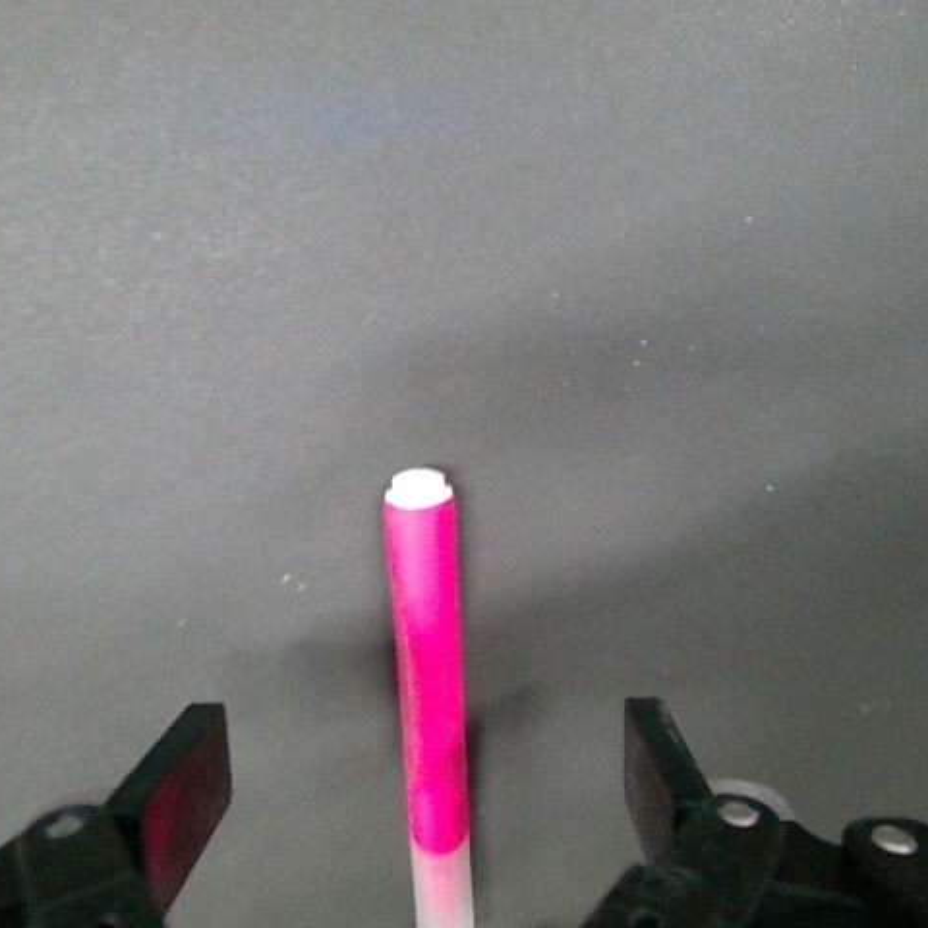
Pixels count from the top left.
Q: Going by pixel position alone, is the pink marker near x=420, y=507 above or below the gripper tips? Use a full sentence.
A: In the photo, the pink marker near x=420, y=507 is above the gripper tips.
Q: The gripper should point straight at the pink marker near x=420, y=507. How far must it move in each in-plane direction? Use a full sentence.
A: To center the pink marker near x=420, y=507 on the tool axis, the gripper moves 0.2 cm to the left and 5.4 cm up.
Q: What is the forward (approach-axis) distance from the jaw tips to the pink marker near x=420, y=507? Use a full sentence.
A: The remaining forward travel before the fingers are even with the pink marker near x=420, y=507 is 1.0 cm.
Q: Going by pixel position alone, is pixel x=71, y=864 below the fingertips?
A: Yes.
